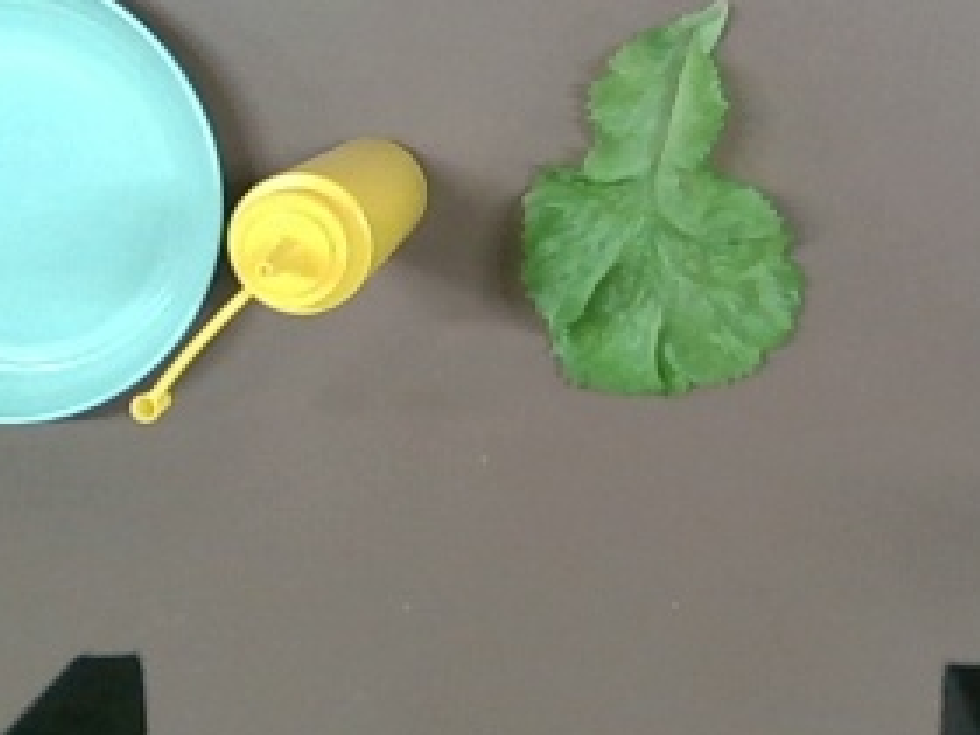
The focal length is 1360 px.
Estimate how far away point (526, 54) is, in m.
0.577
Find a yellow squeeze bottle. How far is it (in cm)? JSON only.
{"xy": [323, 222], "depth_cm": 43.5}
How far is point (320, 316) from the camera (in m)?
0.596
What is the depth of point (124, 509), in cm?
61.2
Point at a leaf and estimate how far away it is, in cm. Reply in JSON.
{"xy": [663, 281], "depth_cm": 57.8}
